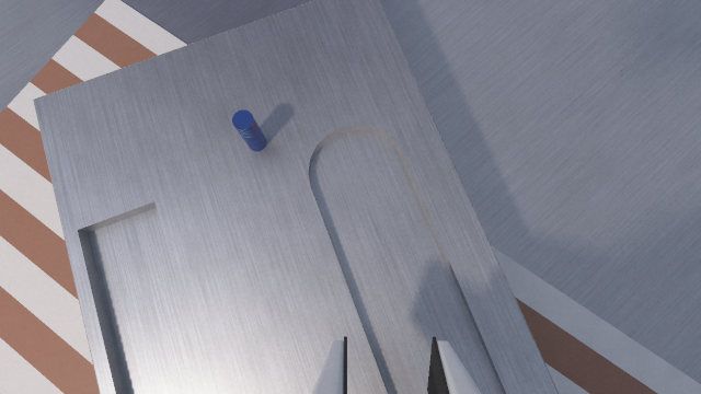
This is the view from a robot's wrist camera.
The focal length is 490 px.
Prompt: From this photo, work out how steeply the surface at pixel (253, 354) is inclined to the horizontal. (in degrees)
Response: 0

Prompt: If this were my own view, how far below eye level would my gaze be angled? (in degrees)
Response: 76

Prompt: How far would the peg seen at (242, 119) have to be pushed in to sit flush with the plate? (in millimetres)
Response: 20

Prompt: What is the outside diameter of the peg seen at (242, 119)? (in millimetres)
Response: 7

